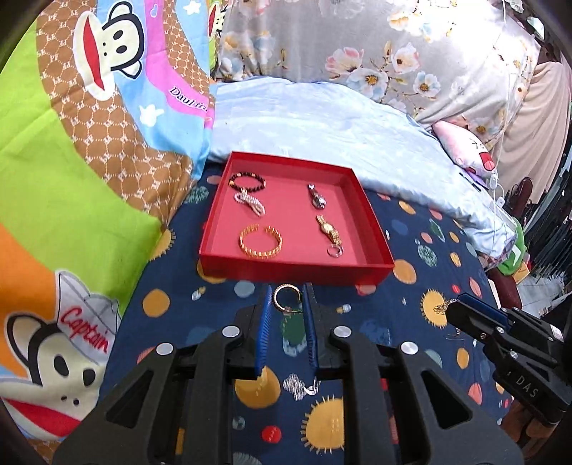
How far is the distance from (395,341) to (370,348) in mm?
232

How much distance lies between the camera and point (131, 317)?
0.653ft

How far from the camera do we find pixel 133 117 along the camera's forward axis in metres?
0.277

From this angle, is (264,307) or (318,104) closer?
(264,307)

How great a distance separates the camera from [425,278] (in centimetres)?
32.3

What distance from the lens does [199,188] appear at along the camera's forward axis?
37.6 centimetres

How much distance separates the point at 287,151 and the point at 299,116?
0.880ft

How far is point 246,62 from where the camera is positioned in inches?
34.27

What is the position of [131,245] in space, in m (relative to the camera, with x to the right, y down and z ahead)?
(-0.186, 0.016, 0.217)

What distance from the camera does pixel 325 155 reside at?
46.5 cm

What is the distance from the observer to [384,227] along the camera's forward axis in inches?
15.52

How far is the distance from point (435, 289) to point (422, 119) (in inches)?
44.91

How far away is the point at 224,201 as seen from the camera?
35.8cm

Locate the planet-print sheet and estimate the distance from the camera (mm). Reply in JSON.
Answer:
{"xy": [404, 297], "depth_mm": 290}

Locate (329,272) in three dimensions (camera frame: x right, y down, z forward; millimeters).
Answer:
(52, 47, 257)

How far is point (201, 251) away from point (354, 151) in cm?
45.9

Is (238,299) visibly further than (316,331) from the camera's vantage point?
Yes
